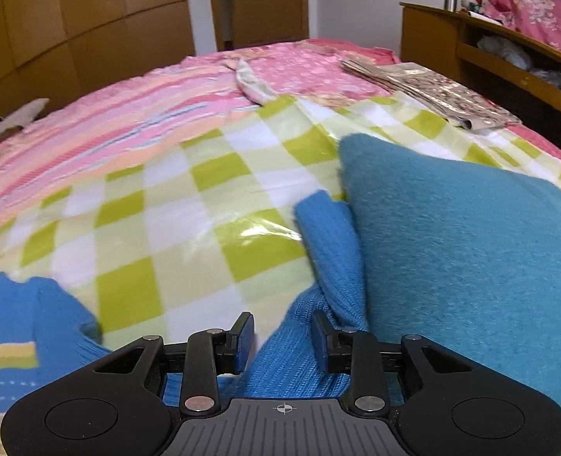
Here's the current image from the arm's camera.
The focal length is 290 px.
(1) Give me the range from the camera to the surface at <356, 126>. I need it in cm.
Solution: approximately 32.6 cm
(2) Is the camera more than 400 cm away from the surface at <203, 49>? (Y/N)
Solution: N
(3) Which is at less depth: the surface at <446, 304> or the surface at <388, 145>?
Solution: the surface at <446, 304>
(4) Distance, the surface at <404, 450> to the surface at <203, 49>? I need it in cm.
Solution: approximately 239.7 cm
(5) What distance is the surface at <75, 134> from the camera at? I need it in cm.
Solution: approximately 48.6 cm
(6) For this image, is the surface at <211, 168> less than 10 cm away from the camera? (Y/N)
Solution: N
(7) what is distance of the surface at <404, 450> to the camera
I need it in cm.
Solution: approximately 3.9 cm
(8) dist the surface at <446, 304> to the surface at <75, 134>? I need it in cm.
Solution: approximately 68.1 cm
